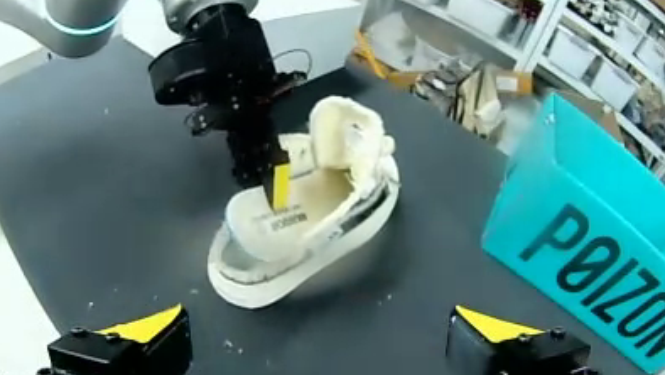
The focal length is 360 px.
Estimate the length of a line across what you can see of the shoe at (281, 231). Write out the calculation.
Actual size ≈ 21.8 cm
Opposite edges: (219, 294), (384, 129)
Size in pixels = √((384 − 219)² + (294 − 129)²) = 233 px
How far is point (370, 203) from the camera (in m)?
0.343
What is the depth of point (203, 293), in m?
0.306
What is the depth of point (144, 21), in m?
0.540
